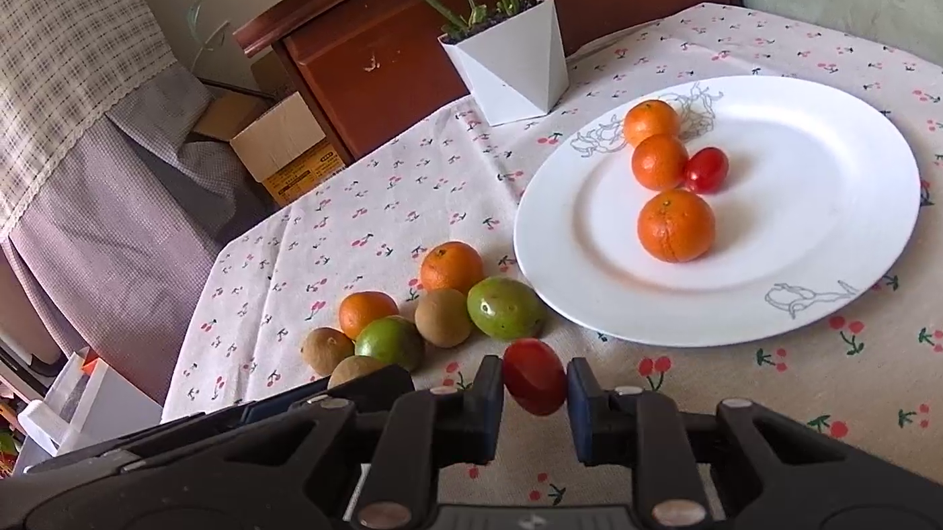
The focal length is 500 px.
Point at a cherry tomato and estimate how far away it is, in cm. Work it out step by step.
Location: (531, 370)
Edges: (512, 343), (556, 409)
Apparent span = sqrt((556 - 512)^2 + (409 - 343)^2) = 79 px
Physical span: about 2.3 cm
Distance from the camera = focal length * physical span / apparent span = 500 * 2.3 / 79 = 14.6 cm
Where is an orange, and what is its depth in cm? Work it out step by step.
Location: (677, 225)
Edges: (637, 226), (715, 226)
Apparent span = 715 - 637 = 78 px
Physical span: about 3.3 cm
Distance from the camera = focal length * physical span / apparent span = 500 * 3.3 / 78 = 21.2 cm
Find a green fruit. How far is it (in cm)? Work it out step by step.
Location: (505, 310)
Edges: (467, 302), (546, 315)
Apparent span = sqrt((546 - 467)^2 + (315 - 302)^2) = 80 px
Physical span: about 3.5 cm
Distance from the camera = focal length * physical span / apparent span = 500 * 3.5 / 80 = 21.9 cm
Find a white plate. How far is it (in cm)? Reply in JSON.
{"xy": [815, 207], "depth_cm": 19.8}
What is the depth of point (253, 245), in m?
0.41
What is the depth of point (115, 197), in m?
0.42
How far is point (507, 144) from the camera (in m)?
0.37
